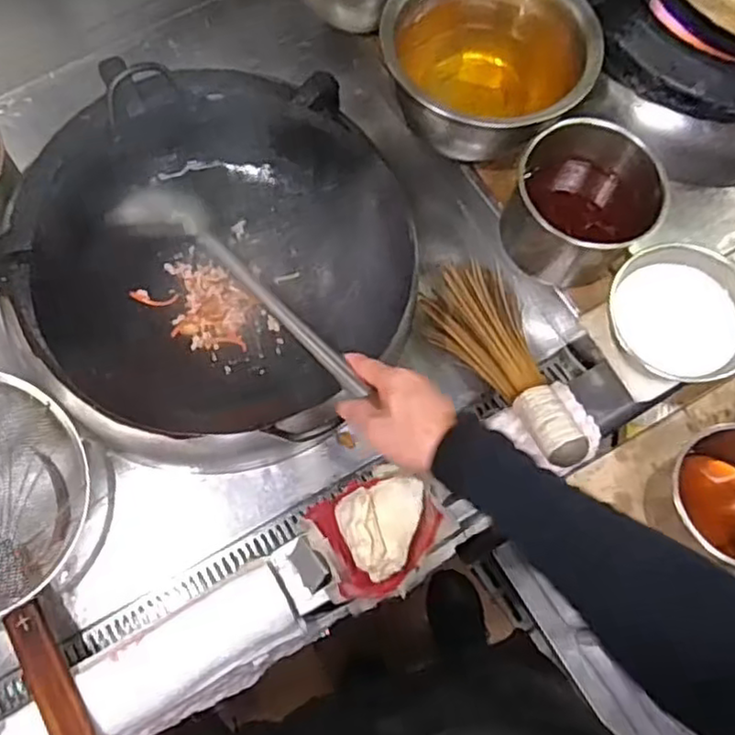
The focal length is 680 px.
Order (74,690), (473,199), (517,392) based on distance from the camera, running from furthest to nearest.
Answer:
(473,199) > (517,392) > (74,690)

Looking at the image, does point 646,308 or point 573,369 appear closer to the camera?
point 646,308

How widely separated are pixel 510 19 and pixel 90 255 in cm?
62.0

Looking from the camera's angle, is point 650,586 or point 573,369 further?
point 573,369

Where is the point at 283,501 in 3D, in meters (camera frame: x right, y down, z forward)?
(-0.109, 0.173, 0.853)

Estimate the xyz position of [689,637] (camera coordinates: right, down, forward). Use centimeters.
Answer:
(21.0, 17.8, 45.8)

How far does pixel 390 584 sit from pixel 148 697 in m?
0.285

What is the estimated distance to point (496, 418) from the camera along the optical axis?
0.846 metres

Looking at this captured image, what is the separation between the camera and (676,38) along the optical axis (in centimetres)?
94.4

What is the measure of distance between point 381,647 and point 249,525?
82.1cm

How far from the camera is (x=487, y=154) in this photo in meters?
0.941

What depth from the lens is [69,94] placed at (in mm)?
1018

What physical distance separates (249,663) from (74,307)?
1.503ft

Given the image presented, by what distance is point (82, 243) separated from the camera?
0.798m

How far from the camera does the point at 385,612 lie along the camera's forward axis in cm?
151.9

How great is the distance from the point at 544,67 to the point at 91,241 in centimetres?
63.3

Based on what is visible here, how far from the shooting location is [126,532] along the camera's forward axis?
2.742ft

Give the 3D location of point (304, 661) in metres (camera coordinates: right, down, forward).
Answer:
(-0.128, 0.594, 1.333)

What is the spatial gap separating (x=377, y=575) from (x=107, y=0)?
3.189ft

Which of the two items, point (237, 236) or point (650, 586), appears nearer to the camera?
point (650, 586)

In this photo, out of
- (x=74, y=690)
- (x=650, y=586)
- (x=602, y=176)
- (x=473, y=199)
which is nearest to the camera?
(x=650, y=586)

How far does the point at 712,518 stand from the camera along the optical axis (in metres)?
0.848

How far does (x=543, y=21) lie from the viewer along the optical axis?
0.892 m
